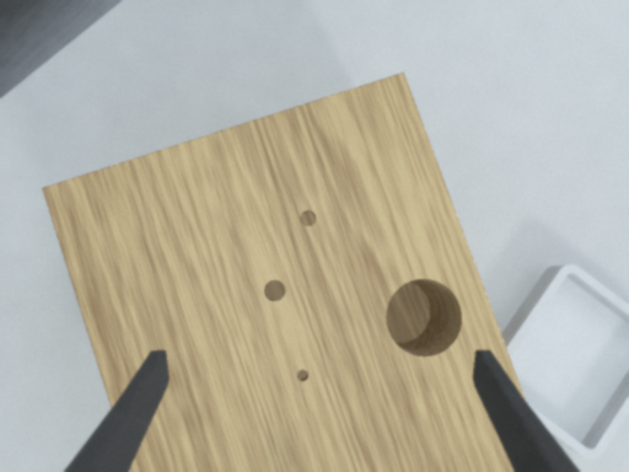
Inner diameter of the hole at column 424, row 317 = 29 millimeters
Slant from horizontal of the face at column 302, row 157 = 0 degrees
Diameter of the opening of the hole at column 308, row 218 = 6 millimeters
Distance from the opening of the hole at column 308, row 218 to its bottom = 5 millimeters
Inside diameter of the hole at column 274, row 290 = 8 millimeters
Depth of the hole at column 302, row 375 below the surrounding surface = 6 millimeters
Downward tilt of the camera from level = 84 degrees
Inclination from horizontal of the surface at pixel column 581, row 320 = 0 degrees
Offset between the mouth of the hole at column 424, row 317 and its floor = 41 millimeters
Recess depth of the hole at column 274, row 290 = 10 millimeters
